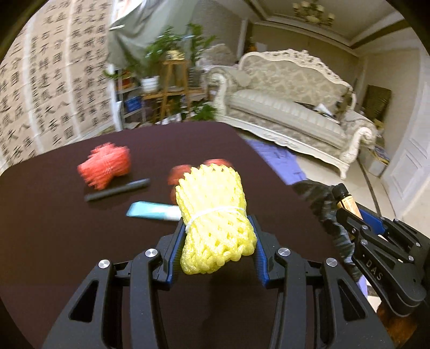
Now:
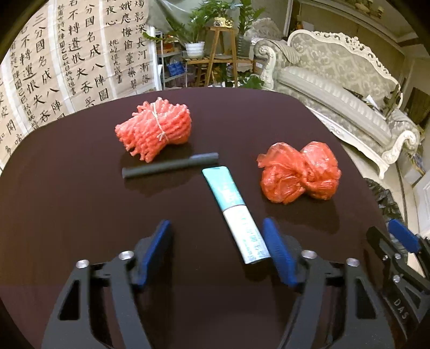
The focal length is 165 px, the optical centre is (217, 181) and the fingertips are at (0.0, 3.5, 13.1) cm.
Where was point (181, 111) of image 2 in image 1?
[122, 152]
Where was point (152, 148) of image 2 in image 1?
[103, 180]
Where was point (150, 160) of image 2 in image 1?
[103, 188]
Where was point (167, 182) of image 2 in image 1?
[114, 202]
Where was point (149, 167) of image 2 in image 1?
[102, 193]
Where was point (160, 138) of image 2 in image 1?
[107, 172]
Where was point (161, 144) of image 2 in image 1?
[109, 176]
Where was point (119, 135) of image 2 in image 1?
[80, 172]
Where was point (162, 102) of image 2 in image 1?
[109, 145]
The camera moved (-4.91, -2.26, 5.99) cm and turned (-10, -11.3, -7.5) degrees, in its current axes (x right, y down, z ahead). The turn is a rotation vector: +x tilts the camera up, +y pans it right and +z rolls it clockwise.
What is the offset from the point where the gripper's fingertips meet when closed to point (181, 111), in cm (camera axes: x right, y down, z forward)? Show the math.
Match in image 1: (122, 152)
Lens distortion: too large to triangulate
Depth ~ 14.3 cm
Right of the camera ~ -3.3 cm
Down from the camera ~ -6.5 cm
Offset = (right, down, depth) - fingertips = (-3.3, -6.5, 14.3) - (0.0, 3.5, 13.1) = (-3.3, -10.0, 1.2) cm
Between the fingers? no
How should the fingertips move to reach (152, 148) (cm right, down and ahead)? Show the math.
Match in image 1: (103, 180)
Lens distortion: too large to triangulate
Depth ~ 13.7 cm
Right of the camera ~ -5.8 cm
Down from the camera ~ -2.9 cm
Offset = (right, down, depth) - fingertips = (-5.8, -2.9, 13.7) - (0.0, 3.5, 13.1) = (-5.8, -6.4, 0.6) cm
Between the fingers? no
